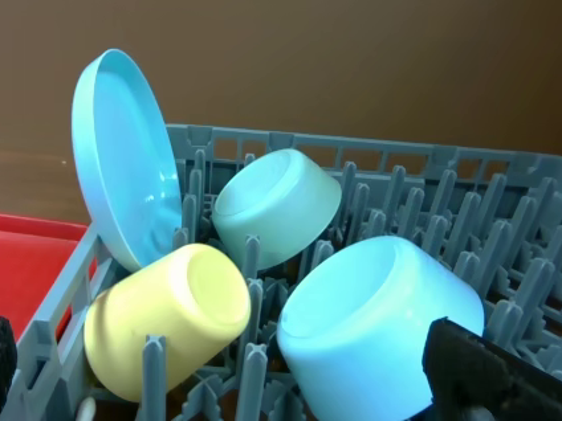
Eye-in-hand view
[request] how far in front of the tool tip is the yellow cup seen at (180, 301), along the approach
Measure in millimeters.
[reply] That'd be 102 millimeters.
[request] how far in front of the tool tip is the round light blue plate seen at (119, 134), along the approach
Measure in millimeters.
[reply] That'd be 271 millimeters.
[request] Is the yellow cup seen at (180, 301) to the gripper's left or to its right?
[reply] Left.
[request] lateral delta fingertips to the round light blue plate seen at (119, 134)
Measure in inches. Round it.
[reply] Estimate: 3 inches to the left.
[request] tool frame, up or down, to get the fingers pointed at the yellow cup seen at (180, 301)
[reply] Shift down.
